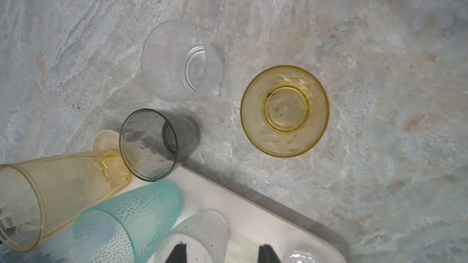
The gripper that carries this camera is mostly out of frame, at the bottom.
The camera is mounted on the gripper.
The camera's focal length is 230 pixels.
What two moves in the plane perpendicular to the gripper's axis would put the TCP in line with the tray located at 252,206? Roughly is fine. The gripper should go 1 in to the right and 5 in down.
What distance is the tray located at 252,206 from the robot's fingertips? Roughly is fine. Around 8 in, I'd say.
